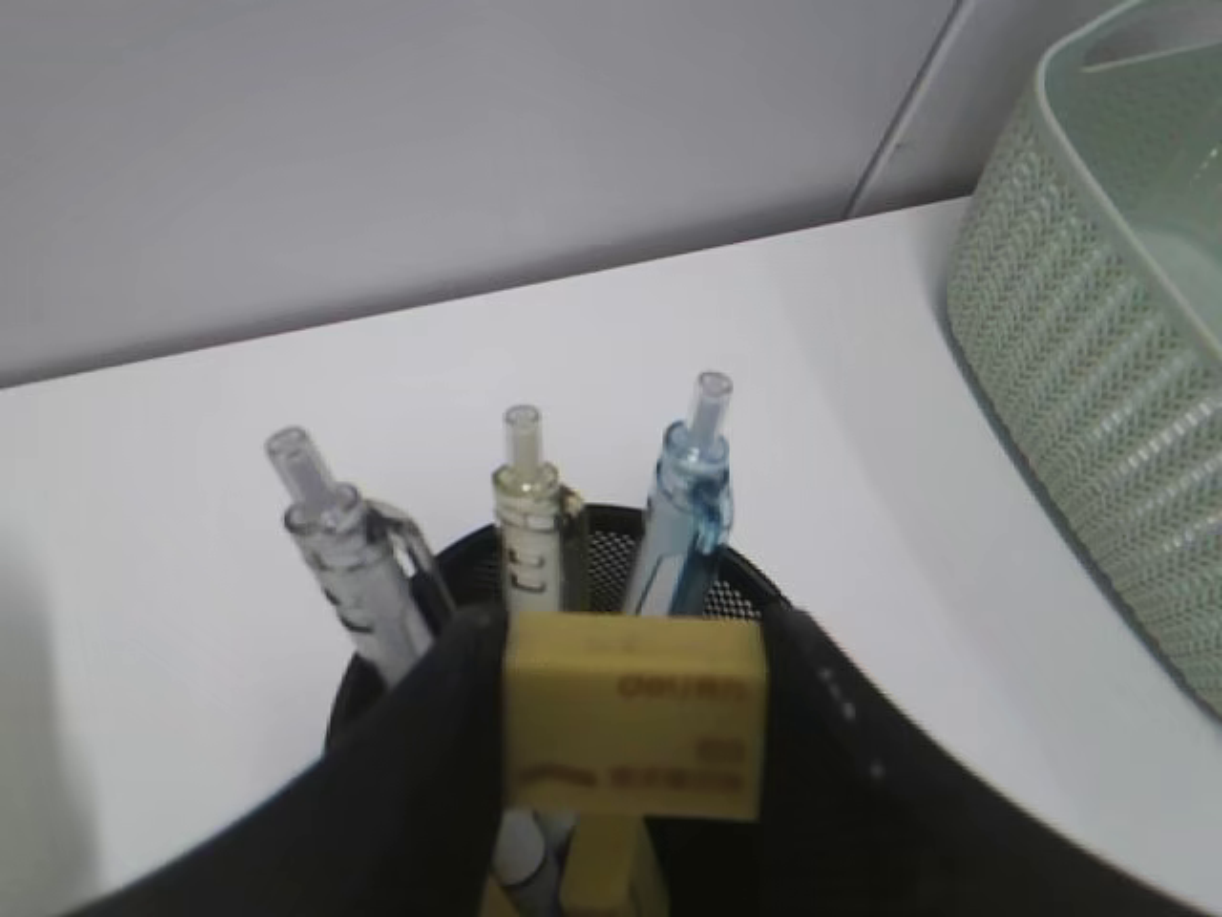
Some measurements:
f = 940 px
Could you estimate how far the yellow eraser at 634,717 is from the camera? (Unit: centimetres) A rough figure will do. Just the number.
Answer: 10
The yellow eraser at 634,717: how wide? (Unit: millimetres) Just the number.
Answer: 29
